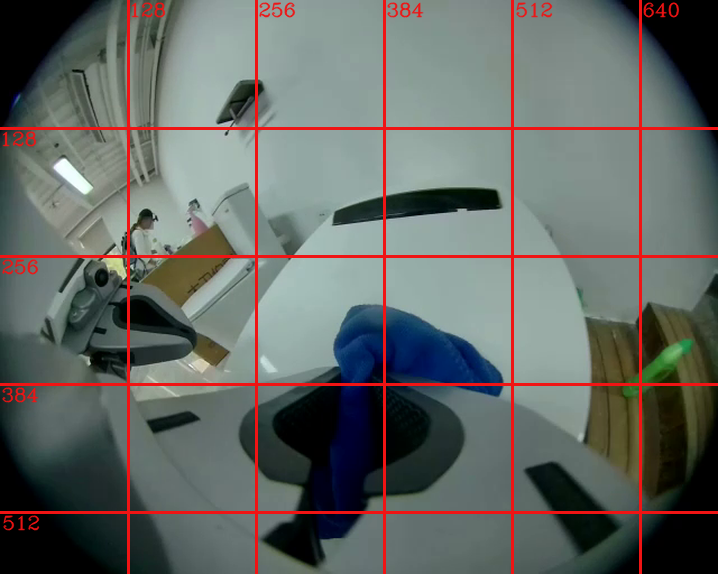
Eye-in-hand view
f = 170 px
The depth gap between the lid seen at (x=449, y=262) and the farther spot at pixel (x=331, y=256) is 9 centimetres.
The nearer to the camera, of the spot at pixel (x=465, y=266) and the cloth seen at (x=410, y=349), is the cloth seen at (x=410, y=349).
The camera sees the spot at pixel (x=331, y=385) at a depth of 9 centimetres.
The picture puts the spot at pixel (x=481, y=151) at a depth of 28 centimetres.
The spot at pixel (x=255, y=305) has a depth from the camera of 70 centimetres.
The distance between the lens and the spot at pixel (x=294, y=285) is 25 centimetres.
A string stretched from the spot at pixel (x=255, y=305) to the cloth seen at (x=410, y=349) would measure 78 centimetres.
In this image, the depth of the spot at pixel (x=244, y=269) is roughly 64 centimetres.
